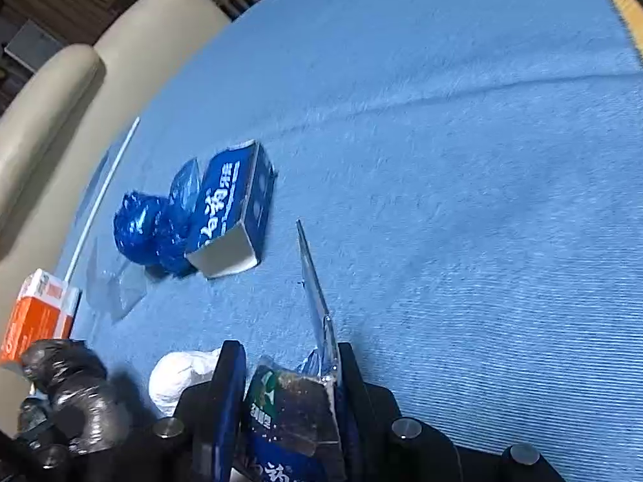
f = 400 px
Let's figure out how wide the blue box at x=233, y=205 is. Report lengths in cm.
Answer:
about 5.0cm
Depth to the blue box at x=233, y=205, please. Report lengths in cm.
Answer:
about 25.4cm
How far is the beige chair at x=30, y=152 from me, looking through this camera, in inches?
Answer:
about 24.5in
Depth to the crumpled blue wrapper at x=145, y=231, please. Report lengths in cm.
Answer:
about 30.6cm
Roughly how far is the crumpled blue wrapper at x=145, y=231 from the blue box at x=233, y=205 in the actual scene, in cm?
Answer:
about 9.5cm
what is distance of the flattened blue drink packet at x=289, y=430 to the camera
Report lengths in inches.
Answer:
about 3.7in
